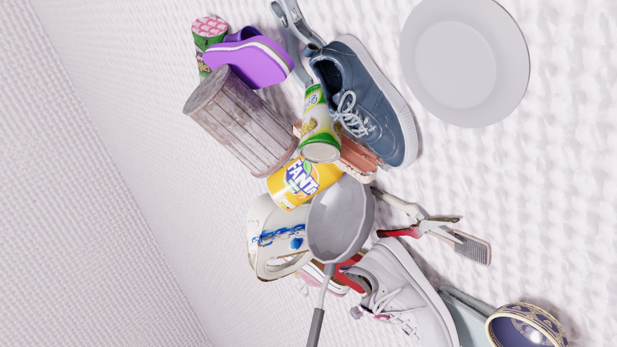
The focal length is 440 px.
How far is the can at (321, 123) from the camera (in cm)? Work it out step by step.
Edge pixels: (319, 83), (312, 162)
True span across the view ≈ 12.9 cm
Apparent span = sqrt((319 - 312)^2 + (162 - 83)^2) = 79 px
Depth = focal length * true span / apparent span = 440 * 12.9 / 79 = 71.8 cm
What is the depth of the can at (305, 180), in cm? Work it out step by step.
Edge pixels: (275, 203), (334, 163)
True span across the view ≈ 13.5 cm
Apparent span = sqrt((334 - 275)^2 + (203 - 163)^2) = 71 px
Depth = focal length * true span / apparent span = 440 * 13.5 / 71 = 83.7 cm
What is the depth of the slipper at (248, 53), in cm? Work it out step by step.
Edge pixels: (223, 38), (284, 80)
True span across the view ≈ 13.5 cm
Apparent span = sqrt((284 - 223)^2 + (80 - 38)^2) = 74 px
Depth = focal length * true span / apparent span = 440 * 13.5 / 74 = 80.3 cm
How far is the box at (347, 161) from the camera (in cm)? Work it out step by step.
Edge pixels: (296, 119), (376, 177)
True span across the view ≈ 17.0 cm
Apparent span = sqrt((376 - 296)^2 + (177 - 119)^2) = 99 px
Depth = focal length * true span / apparent span = 440 * 17.0 / 99 = 75.6 cm
